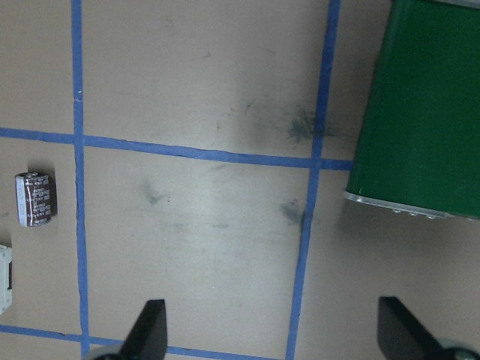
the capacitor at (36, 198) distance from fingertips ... 29 centimetres.
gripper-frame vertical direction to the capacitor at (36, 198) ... Up.
